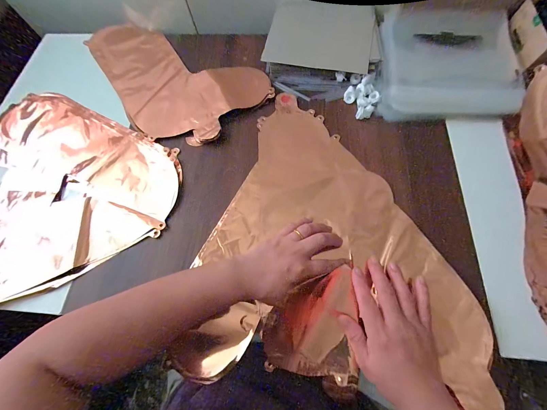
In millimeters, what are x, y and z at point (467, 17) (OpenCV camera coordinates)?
(345, -333, 416)

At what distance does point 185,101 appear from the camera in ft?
1.44

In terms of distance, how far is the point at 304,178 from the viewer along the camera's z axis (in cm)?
37.8

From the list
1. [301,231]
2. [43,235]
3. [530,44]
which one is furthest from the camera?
[530,44]

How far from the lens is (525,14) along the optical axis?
0.39m

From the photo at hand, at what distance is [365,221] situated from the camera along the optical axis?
0.34m

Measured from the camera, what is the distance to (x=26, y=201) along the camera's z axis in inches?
14.13

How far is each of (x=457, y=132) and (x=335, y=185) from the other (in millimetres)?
232

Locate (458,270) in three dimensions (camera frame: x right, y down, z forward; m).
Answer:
(0.240, 0.085, 0.305)

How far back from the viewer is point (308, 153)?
1.283 ft

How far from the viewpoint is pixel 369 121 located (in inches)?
16.12

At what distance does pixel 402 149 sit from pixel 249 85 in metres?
0.30

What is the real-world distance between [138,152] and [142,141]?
23 mm

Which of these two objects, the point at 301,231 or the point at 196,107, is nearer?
the point at 301,231

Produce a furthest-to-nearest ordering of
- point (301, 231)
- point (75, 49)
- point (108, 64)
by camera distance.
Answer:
point (75, 49) > point (108, 64) > point (301, 231)

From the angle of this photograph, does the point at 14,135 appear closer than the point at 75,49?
Yes

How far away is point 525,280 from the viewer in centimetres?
30.2

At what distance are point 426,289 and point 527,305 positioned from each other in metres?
0.14

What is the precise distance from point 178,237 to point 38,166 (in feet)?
0.97

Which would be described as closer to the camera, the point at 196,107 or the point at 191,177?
the point at 191,177

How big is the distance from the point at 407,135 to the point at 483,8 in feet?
0.88

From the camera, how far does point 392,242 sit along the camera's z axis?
12.91 inches

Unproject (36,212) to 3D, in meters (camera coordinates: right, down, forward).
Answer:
(-0.356, 0.011, 0.352)
